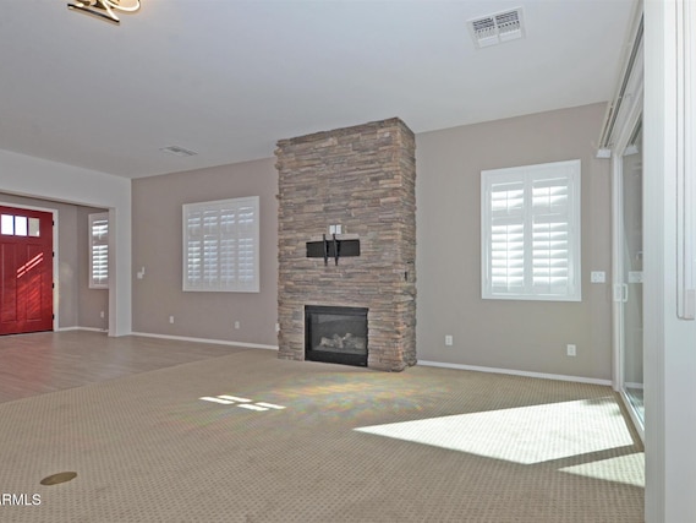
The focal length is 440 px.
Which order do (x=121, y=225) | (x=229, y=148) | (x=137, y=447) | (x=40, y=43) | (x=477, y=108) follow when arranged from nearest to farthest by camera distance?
(x=137, y=447) → (x=40, y=43) → (x=477, y=108) → (x=229, y=148) → (x=121, y=225)

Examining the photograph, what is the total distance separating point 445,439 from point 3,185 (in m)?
7.05

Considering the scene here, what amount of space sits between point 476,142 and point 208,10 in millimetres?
3421

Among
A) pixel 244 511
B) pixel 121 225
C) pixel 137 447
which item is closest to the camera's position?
pixel 244 511

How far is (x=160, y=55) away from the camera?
374 centimetres

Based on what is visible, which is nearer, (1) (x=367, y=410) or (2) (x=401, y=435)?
(2) (x=401, y=435)

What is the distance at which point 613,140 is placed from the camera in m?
4.21

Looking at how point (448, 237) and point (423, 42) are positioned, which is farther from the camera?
point (448, 237)

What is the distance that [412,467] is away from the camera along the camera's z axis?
269 centimetres

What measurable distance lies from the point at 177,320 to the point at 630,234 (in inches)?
270

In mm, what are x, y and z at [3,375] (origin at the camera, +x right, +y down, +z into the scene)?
(-3889, 1283, 4989)

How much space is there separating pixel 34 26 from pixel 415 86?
3.19 meters

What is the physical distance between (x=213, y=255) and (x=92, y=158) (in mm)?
2384

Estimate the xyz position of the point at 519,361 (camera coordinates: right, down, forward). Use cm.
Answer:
(195, 114, 508)

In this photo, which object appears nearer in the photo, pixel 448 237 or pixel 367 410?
pixel 367 410

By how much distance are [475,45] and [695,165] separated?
8.77ft

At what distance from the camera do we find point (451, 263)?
549 centimetres

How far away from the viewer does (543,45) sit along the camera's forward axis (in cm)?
365

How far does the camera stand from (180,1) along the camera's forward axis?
9.86 feet

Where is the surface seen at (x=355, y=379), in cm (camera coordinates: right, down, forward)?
(8, 130, 492)

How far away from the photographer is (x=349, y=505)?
2.26m

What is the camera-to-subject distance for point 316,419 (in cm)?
354

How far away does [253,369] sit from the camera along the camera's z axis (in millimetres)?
5390
